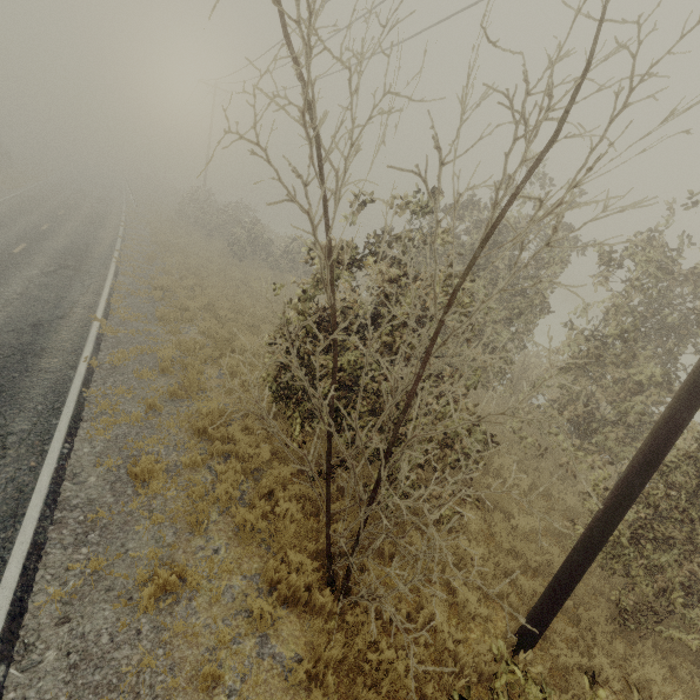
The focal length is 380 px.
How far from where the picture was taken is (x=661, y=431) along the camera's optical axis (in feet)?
14.8

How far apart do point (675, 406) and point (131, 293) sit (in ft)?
57.0

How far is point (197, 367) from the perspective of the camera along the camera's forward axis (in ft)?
36.1

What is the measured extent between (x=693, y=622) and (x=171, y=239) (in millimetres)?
30361

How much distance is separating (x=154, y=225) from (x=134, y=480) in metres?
28.4

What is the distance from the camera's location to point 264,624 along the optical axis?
514 cm

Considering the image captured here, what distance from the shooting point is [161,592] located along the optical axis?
5348mm

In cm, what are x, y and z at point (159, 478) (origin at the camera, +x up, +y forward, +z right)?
(-242, 713, -359)

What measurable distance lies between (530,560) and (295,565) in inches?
173

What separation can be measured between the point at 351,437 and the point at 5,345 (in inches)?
376

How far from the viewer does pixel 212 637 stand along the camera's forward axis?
16.5ft

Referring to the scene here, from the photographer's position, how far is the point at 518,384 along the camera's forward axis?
1455 cm

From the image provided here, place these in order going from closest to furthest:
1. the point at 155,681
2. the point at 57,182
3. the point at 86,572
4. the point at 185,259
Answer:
the point at 155,681, the point at 86,572, the point at 185,259, the point at 57,182

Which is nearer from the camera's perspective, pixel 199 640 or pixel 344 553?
pixel 199 640

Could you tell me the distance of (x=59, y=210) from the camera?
1065 inches

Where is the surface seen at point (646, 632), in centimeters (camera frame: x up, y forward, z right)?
(-463, 615, 487)

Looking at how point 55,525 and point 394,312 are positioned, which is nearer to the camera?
point 394,312

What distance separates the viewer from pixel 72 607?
498 centimetres

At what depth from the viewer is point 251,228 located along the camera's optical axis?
25510 millimetres

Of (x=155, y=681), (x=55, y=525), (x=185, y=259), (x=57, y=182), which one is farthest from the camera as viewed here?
(x=57, y=182)

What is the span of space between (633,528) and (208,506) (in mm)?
7260

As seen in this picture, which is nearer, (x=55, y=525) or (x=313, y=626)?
(x=313, y=626)
